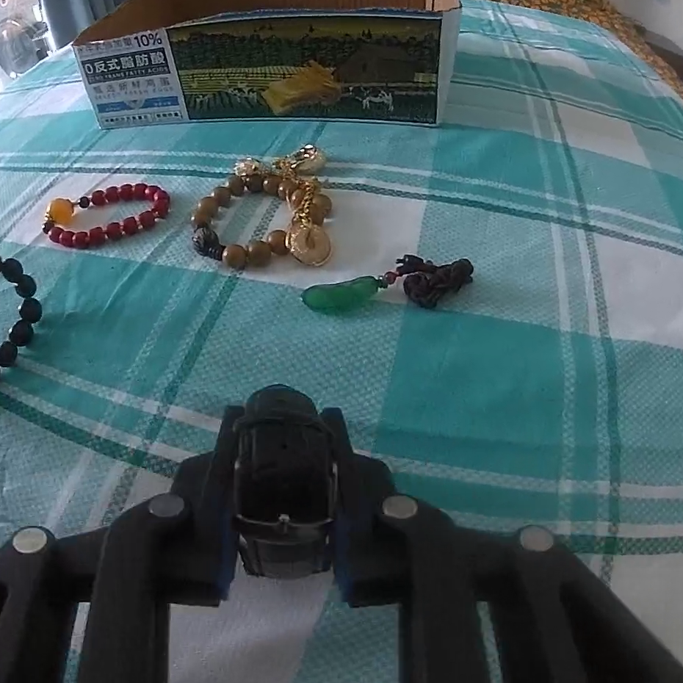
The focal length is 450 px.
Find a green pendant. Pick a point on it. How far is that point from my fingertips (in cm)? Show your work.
Where the fingertips would meet: pixel (283, 423), depth ≈ 12.9 cm
Green pendant: pixel (339, 297), depth ≈ 19.1 cm
Ahead = object depth − fingertip depth = 19.1 − 12.9 = 6.2 cm
Right of the fingertips ≈ 2.4 cm
Down from the fingertips ≈ -3.7 cm
Distance = √(ahead² + right² + down²) = √(6.2² + 2.4² + (-3.7)²) = 7.6 cm
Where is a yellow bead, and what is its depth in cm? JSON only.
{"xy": [58, 211], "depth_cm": 25.2}
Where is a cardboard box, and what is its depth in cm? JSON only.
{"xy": [302, 38], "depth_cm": 25.7}
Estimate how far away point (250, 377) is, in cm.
17.7
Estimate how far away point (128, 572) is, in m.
0.060
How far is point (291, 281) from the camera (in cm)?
20.8
